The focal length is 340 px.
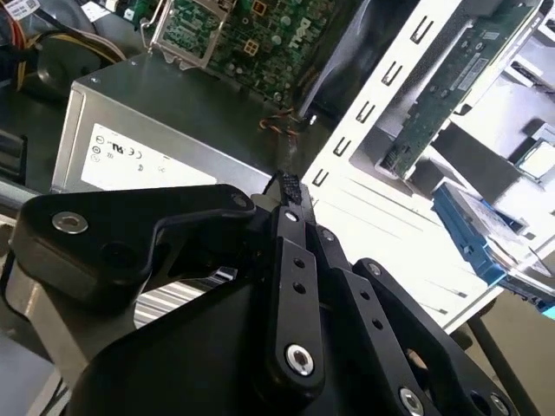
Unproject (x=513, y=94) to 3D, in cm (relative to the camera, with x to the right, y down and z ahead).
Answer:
(23.4, -11.1, 33.5)

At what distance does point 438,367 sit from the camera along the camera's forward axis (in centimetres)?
8.6

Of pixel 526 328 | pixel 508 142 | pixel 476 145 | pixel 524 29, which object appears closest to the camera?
pixel 524 29

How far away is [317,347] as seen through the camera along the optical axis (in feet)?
0.220

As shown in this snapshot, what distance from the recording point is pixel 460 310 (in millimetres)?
509

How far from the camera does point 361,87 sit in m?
0.176

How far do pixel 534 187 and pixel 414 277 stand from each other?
0.870ft

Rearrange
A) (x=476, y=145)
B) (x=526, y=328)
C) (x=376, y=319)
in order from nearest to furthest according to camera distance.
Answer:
(x=376, y=319) → (x=476, y=145) → (x=526, y=328)

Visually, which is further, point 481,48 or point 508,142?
point 508,142

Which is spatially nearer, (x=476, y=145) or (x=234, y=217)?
(x=234, y=217)

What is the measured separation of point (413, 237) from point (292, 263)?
38.8 cm

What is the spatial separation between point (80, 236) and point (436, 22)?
0.558 feet

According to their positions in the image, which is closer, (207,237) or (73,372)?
(73,372)

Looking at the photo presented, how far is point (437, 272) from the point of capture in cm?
47.0

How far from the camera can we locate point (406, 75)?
0.556 ft

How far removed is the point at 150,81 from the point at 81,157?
71 mm

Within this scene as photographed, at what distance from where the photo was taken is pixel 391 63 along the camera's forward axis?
0.167m

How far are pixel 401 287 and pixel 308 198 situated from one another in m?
0.054

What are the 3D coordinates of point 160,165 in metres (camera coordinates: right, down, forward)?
(-0.072, -0.026, 0.214)

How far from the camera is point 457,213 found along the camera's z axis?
0.315 meters

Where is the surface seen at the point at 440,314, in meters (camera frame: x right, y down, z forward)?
(0.247, 0.162, 0.514)

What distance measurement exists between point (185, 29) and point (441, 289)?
0.458 meters

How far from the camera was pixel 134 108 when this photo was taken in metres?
0.198
